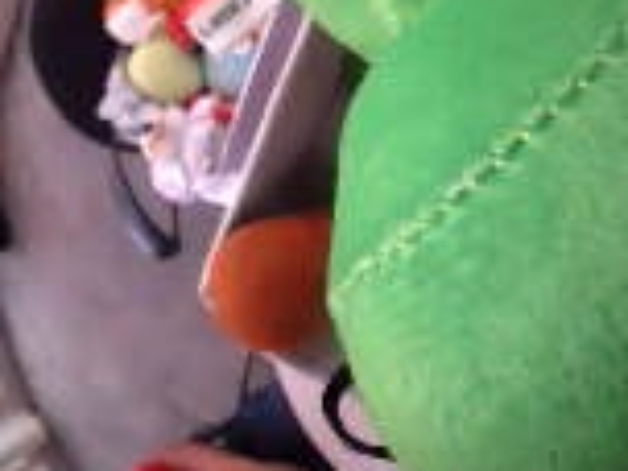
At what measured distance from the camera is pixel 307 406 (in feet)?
1.507

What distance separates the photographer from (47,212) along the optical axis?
131.4 cm

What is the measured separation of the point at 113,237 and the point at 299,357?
51.64 inches

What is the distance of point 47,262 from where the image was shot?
138.2 cm

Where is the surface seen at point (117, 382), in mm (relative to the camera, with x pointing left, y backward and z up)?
(957, -1455, -849)

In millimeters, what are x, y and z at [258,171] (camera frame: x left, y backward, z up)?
(43, -251, 51)

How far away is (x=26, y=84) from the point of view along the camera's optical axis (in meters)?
1.171

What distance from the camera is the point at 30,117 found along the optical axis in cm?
120.9

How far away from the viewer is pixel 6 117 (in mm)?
1246

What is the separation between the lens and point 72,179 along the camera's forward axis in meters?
1.243

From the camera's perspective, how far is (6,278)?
150.0cm

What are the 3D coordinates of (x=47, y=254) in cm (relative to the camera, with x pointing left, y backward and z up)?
(142.5, -137.2, -17.7)

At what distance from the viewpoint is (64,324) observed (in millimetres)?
1453

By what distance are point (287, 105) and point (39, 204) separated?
181.3 cm
